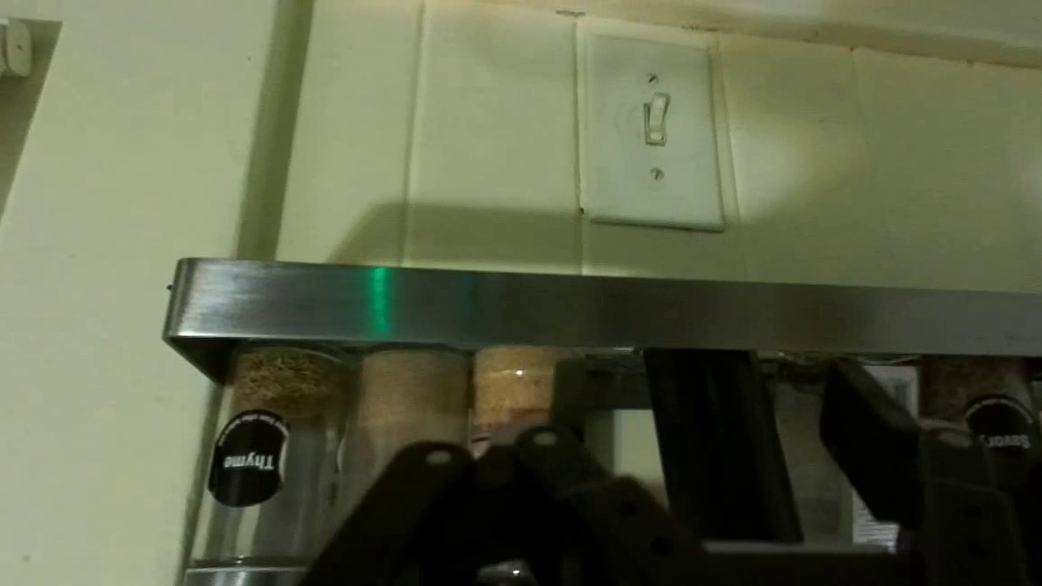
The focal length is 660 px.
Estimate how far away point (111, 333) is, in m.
0.245
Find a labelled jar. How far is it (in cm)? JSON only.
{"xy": [415, 377], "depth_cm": 23.3}
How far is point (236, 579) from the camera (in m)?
0.199
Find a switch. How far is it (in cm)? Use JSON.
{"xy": [647, 105], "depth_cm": 35.0}
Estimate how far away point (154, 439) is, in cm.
23.5
